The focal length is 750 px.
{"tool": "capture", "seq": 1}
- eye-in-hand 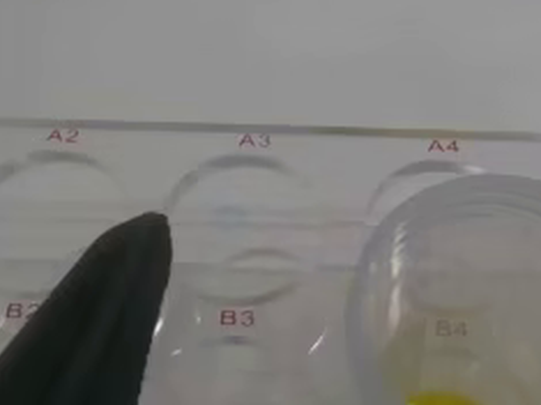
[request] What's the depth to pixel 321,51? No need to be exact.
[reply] 259mm.
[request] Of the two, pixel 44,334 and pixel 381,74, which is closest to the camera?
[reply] Pixel 44,334.
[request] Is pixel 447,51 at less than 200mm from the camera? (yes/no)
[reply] No.
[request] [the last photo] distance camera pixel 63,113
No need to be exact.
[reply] 251mm.
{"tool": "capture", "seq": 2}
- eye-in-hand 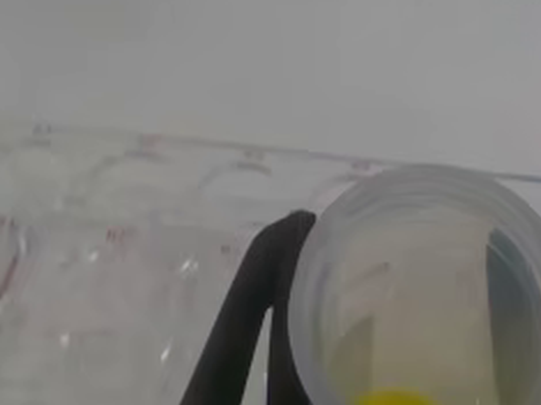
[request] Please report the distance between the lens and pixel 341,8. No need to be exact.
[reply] 397mm.
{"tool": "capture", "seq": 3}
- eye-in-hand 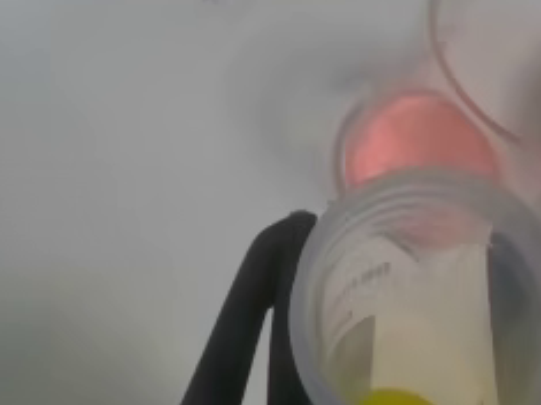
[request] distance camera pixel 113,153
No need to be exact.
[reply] 299mm.
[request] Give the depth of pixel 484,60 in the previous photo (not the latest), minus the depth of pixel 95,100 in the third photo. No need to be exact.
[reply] 63mm.
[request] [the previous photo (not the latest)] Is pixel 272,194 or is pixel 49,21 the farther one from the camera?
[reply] Pixel 49,21.
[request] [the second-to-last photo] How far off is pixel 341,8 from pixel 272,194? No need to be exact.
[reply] 123mm.
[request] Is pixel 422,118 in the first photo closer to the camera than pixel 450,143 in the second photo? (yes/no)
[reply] Yes.
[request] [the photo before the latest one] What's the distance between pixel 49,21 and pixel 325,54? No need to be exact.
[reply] 143mm.
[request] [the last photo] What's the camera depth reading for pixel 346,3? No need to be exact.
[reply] 343mm.
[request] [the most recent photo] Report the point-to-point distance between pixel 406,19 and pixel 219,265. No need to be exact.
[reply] 146mm.
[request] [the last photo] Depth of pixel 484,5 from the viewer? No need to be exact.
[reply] 264mm.
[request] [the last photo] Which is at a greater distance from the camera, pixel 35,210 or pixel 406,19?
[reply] Pixel 406,19.
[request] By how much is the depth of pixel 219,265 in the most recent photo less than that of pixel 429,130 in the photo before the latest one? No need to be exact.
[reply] 59mm.
